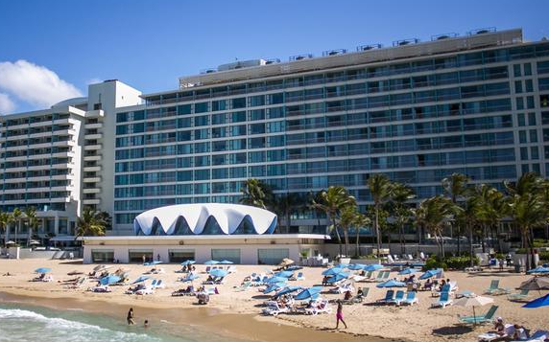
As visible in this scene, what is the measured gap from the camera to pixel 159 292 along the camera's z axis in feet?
144

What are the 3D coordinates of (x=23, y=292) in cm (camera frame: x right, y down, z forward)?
(-2476, 1206, 4825)

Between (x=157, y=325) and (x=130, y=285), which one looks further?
(x=130, y=285)

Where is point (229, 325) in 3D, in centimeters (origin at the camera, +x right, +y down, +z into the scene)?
(-271, 933, 2981)

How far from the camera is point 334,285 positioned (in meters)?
40.6

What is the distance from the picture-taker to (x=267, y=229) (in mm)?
73620

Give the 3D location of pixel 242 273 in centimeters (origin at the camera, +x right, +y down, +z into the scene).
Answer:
(-350, 1112, 5352)

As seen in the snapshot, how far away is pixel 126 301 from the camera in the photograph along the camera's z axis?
4116cm

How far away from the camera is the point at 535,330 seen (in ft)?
73.3

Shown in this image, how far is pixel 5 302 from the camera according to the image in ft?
140

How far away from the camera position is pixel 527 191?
59.0 m

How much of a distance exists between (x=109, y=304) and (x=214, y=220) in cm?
3210

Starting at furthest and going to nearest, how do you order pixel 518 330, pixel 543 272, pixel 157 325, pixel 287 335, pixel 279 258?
pixel 279 258 → pixel 543 272 → pixel 157 325 → pixel 287 335 → pixel 518 330

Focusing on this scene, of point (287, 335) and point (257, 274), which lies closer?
point (287, 335)

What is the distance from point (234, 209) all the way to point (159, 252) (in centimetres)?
1257

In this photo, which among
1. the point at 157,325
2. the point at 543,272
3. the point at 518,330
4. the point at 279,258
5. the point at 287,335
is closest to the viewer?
the point at 518,330

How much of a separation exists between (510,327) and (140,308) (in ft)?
85.1

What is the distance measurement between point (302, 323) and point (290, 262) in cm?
3120

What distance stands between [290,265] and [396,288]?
854 inches

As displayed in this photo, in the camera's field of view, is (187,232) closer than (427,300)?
No

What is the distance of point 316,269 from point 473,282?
1853cm

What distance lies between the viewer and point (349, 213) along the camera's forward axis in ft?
222

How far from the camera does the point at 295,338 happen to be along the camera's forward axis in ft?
83.7
